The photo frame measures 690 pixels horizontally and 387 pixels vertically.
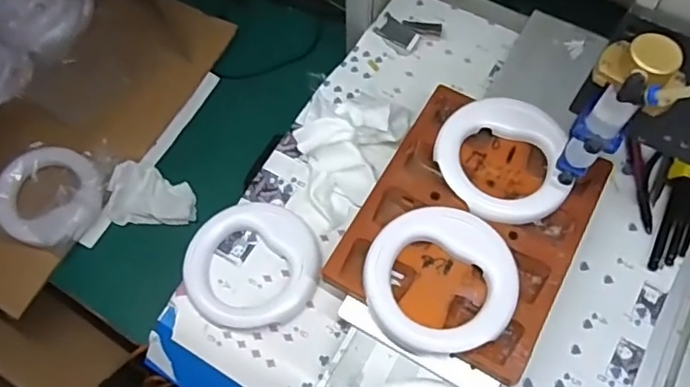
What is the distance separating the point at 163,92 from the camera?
2.861 feet

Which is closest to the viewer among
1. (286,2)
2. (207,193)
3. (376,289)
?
(376,289)

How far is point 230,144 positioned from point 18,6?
13.37 inches

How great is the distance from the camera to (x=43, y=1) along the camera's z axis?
32.27 inches

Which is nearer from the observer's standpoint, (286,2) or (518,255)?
(518,255)

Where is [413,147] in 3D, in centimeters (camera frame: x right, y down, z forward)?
(6.9, -4.6, 57.8)

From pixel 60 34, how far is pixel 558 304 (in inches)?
31.66

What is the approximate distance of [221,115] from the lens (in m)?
0.873

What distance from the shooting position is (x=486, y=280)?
1.675 ft

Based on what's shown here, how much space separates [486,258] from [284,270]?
0.204 metres

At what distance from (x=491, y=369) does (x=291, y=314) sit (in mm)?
193

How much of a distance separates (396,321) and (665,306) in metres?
0.274

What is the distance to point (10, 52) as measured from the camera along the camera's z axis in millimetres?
830

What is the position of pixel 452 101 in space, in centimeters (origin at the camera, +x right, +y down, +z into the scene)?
(11.2, -9.6, 60.2)

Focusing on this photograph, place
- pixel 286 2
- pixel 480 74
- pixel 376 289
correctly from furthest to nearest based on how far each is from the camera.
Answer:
pixel 286 2
pixel 480 74
pixel 376 289

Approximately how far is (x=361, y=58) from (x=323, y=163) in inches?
6.21

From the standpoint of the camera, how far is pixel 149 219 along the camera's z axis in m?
0.796

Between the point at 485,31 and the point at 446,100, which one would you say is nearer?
the point at 446,100

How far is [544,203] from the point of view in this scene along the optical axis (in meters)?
0.538

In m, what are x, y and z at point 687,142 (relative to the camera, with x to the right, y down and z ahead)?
(0.272, -0.040, 0.458)

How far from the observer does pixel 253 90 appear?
0.894 metres

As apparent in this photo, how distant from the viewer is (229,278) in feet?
1.923

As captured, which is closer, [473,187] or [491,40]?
[473,187]
